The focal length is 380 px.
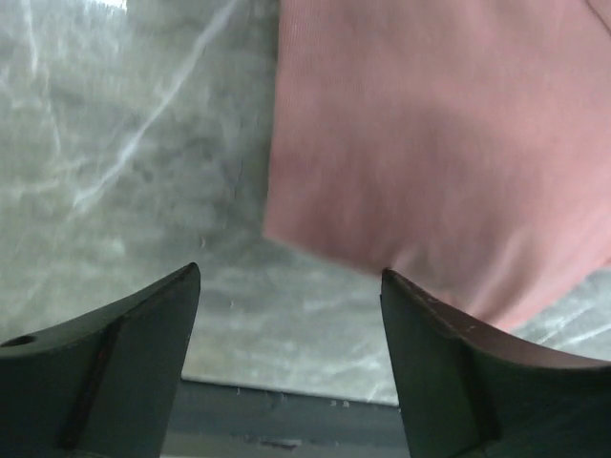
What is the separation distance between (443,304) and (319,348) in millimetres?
135

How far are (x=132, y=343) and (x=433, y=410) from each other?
75mm

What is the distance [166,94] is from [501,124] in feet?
0.379

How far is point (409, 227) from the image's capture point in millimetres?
157

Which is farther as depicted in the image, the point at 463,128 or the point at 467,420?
the point at 463,128

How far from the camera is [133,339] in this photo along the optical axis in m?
0.093

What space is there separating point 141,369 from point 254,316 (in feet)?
0.331

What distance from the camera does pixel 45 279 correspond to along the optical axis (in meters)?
0.164

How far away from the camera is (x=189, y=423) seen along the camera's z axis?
26.6 centimetres

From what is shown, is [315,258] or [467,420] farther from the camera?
[315,258]

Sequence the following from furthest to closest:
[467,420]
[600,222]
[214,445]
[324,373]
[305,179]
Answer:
[214,445], [324,373], [600,222], [305,179], [467,420]

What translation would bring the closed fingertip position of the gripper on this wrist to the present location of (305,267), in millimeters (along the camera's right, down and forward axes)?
(6, -1, 26)

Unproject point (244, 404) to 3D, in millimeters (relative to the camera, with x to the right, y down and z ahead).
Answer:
(-42, 121, 261)

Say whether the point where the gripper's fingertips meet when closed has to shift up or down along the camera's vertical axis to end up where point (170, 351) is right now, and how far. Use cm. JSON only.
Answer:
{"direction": "down", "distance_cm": 2.0}

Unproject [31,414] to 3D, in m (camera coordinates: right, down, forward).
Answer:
(-0.044, 0.030, 0.060)

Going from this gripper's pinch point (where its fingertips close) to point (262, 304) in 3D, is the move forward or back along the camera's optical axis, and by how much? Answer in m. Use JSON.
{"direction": "forward", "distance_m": 0.042}

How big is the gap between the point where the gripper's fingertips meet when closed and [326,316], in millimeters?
64

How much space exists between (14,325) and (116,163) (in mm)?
119

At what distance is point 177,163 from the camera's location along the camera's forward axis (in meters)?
0.132

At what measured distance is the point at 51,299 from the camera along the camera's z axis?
0.568 ft

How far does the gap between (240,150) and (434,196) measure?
0.256 feet

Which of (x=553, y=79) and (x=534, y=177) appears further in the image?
(x=534, y=177)

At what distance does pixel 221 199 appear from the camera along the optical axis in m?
0.145

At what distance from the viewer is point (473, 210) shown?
0.505 feet

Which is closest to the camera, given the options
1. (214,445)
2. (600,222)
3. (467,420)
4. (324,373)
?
(467,420)

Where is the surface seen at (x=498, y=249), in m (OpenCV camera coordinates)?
(0.087, 0.008, 0.166)

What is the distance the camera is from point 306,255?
0.557 ft
